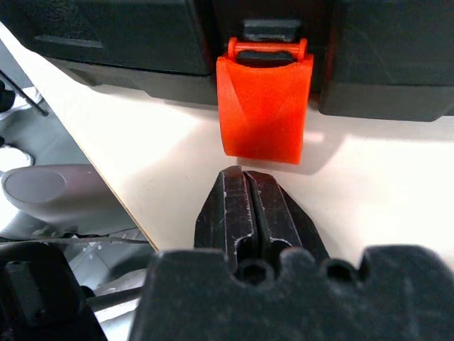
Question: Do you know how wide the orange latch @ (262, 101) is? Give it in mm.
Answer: 26 millimetres.

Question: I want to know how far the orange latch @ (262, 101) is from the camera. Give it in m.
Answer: 0.083 metres.

